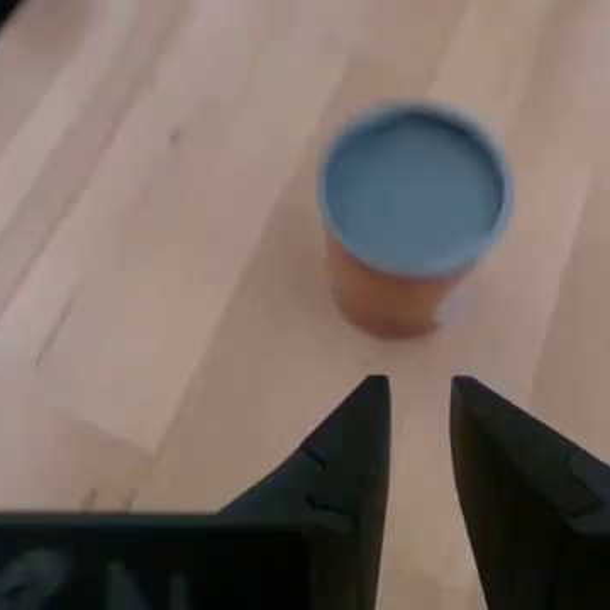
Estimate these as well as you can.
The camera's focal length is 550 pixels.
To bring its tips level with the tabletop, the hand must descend 13.5cm.
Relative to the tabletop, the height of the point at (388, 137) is 8.1cm.
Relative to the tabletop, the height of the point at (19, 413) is 0.0cm.
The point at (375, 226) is 7.8cm above the tabletop.
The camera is 24.4cm above the tabletop.
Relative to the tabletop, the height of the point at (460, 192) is 7.9cm.
